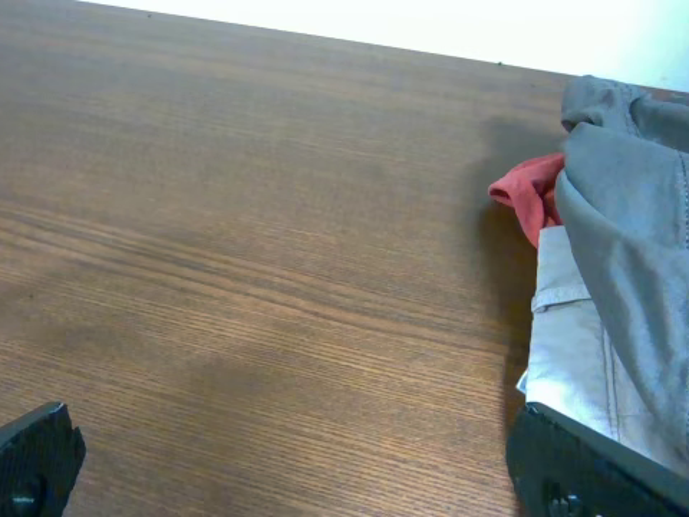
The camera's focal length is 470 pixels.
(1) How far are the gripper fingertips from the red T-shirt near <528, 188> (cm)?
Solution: Approx. 30.4 centimetres.
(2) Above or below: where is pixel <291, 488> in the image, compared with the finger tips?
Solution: Below.
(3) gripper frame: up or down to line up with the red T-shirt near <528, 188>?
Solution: Down.
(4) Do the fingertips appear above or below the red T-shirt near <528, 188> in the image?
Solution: Below.
